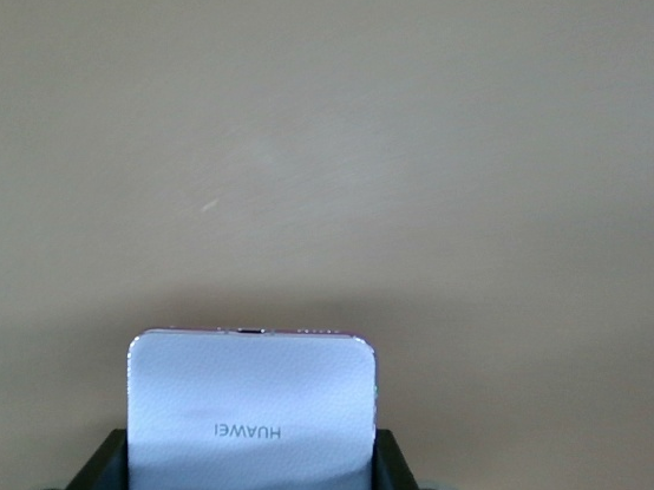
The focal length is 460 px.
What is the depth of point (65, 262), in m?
0.202
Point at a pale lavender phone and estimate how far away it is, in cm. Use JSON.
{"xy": [250, 430], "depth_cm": 14.1}
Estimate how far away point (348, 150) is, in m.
0.203
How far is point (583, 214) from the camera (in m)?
0.208
